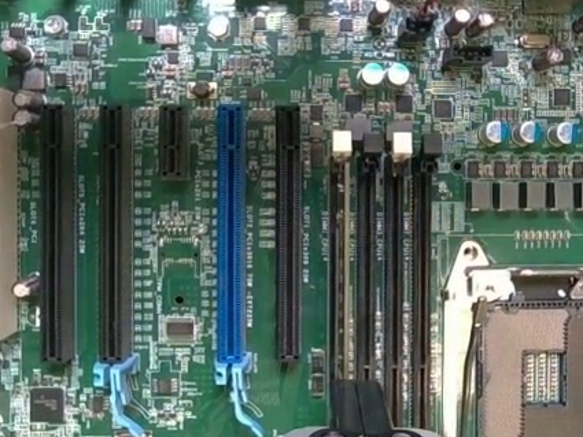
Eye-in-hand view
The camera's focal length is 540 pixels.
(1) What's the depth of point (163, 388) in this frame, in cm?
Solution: Approx. 20.1 cm.
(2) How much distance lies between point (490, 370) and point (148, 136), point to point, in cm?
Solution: Approx. 15.4 cm.
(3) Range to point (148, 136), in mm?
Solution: Approx. 198 mm.
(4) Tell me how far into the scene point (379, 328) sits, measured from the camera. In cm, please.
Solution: Approx. 20.0 cm.
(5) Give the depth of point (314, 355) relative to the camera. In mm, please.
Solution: Approx. 201 mm.
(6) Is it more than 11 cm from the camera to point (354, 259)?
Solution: Yes.
